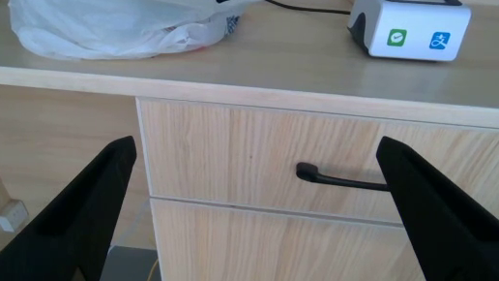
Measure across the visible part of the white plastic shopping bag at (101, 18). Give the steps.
Real size ≈ 23.9 cm
Edges: (11, 18), (238, 18)
Size in the image = 238 − 11 = 227 px
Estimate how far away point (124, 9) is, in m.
0.278
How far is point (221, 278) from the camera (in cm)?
47.3
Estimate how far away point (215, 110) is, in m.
0.300
